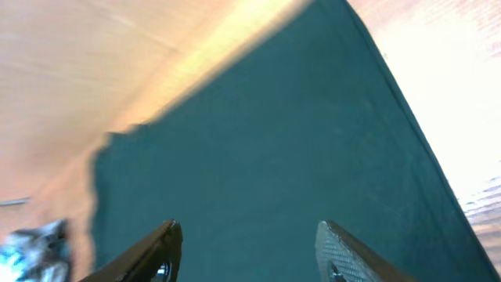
Please check if the fingers are aligned to the dark fabric located at (291, 149) within 2 inches.
No.

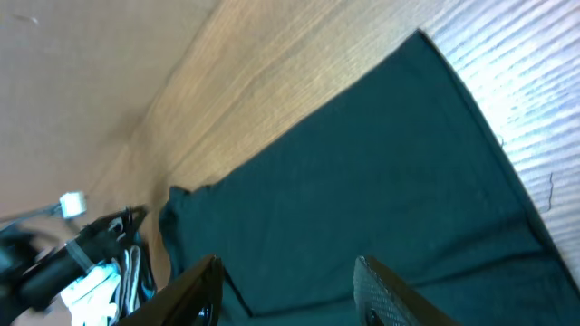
Please check if the fingers are aligned to the fabric located at (385, 182) within 2 inches.
No.

